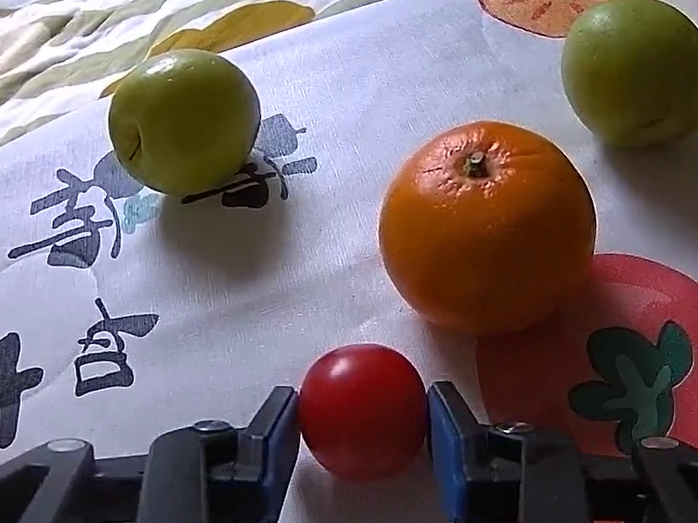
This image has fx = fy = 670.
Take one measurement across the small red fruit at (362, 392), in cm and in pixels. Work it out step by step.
Actual size ≈ 3.2 cm
Edges: (360, 344), (367, 481)
Size in pixels = √((367 - 360)² + (481 - 344)²) = 137 px
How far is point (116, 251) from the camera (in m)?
0.235
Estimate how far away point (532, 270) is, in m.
0.159
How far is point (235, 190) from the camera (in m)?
0.244
